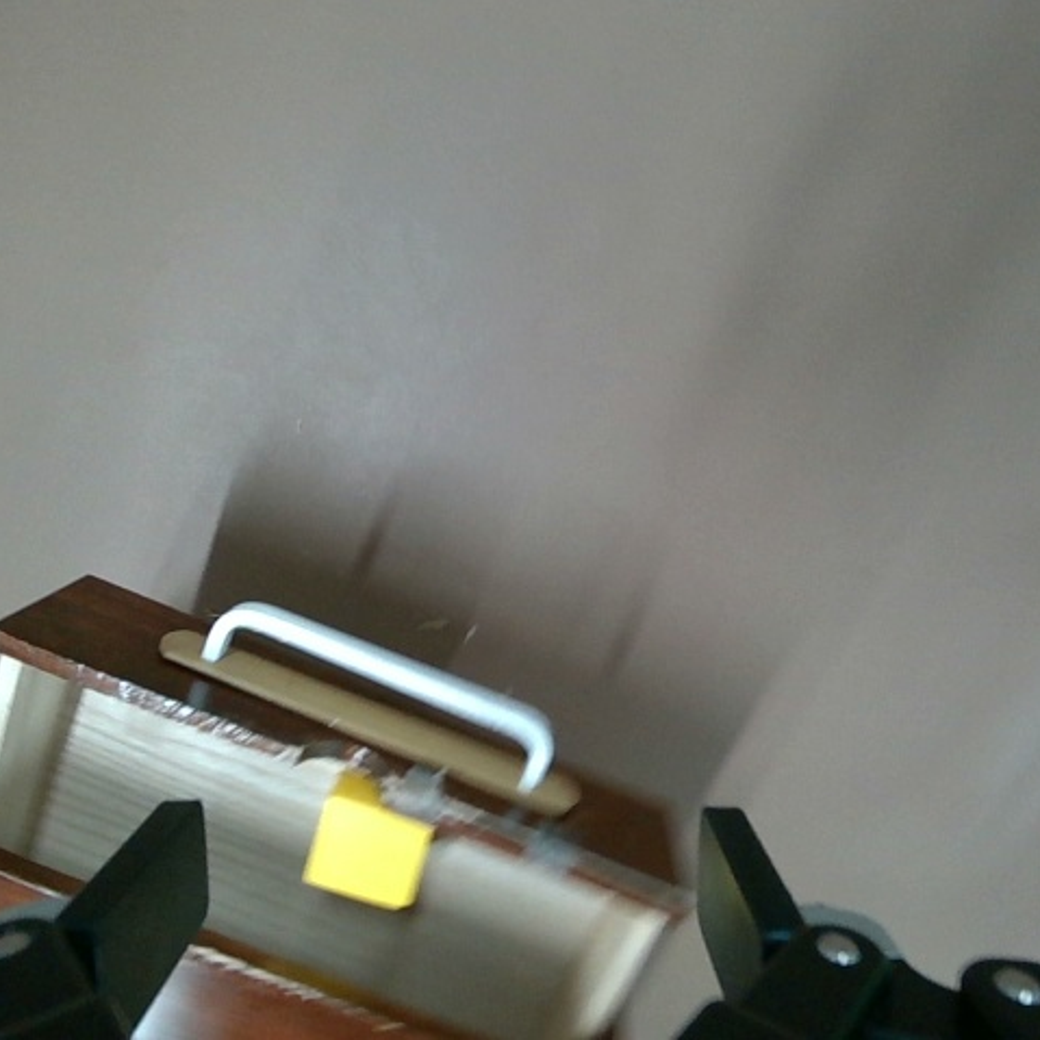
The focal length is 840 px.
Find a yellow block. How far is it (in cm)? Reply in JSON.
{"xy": [368, 856], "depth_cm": 40.0}
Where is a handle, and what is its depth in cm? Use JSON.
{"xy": [396, 671], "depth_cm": 38.0}
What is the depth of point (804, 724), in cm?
54.0
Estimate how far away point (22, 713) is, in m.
0.395
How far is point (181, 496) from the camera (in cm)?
53.0
